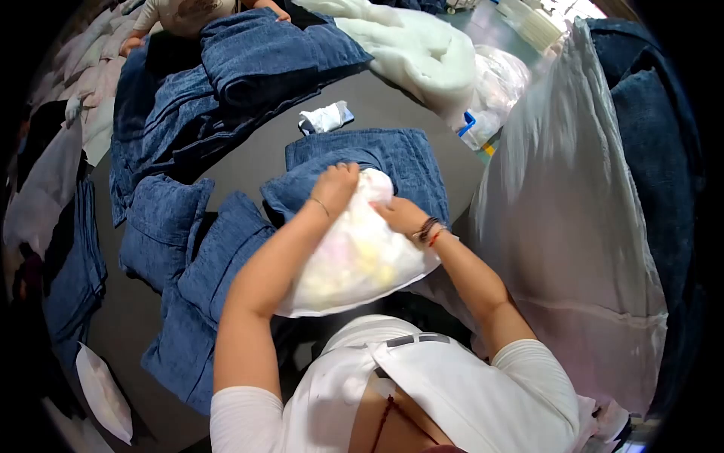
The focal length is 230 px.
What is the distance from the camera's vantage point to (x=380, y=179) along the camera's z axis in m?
0.458

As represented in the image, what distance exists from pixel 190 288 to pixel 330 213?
33.9 cm

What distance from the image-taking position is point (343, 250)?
395 millimetres

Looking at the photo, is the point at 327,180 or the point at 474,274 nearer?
the point at 474,274

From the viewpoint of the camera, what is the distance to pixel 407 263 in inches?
16.34

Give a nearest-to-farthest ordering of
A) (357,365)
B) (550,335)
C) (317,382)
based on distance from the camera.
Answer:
(317,382)
(357,365)
(550,335)

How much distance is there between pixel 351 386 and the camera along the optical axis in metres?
0.211

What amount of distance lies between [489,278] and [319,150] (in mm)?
511

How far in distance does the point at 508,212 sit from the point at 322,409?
0.462 meters

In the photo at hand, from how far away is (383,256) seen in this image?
0.389 m

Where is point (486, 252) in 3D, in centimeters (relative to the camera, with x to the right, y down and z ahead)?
(31.4, 3.8, 50.7)

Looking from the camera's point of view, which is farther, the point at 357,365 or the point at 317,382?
the point at 357,365

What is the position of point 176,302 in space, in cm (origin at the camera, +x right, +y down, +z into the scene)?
(-40.1, 14.5, 37.9)

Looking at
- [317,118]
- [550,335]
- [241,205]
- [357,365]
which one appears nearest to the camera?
[357,365]

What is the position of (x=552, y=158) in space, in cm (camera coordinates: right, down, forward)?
(27.5, -11.1, 23.0)

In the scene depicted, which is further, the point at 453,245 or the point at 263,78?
the point at 263,78

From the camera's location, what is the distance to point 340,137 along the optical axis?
0.611 meters

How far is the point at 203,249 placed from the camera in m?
0.419

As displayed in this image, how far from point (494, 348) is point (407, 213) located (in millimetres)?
277

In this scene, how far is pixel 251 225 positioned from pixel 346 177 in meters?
0.222

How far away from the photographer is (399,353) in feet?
0.773

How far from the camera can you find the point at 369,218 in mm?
420

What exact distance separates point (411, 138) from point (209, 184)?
22.97 inches
